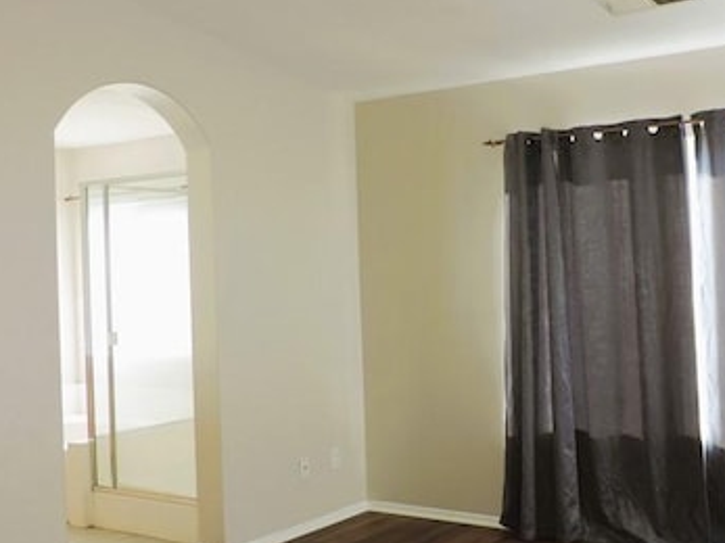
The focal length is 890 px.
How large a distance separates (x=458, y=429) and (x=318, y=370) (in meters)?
0.86

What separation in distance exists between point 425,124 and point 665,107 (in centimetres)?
143

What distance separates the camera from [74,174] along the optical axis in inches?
258

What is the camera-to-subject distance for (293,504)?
192 inches

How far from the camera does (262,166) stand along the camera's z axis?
4833 mm

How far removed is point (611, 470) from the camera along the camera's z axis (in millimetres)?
4383

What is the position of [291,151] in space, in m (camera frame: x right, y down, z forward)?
(-0.39, -0.67, 5.03)

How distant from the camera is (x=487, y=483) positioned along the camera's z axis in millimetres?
4908

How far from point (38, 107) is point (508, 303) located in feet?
7.93

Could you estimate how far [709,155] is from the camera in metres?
4.07

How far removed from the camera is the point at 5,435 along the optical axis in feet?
11.8

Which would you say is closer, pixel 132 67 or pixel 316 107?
pixel 132 67

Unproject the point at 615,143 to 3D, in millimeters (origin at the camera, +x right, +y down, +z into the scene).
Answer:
(1269, -645, 4373)

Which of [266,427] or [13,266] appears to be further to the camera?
[266,427]

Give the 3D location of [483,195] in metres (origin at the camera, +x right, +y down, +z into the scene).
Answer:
(0.68, -0.42, 4.93)

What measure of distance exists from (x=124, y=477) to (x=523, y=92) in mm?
3209

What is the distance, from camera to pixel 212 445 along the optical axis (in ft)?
14.8

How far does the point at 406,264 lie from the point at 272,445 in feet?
4.24

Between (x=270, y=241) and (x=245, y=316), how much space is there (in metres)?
0.45

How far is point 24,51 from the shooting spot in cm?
373

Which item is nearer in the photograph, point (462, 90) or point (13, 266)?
point (13, 266)
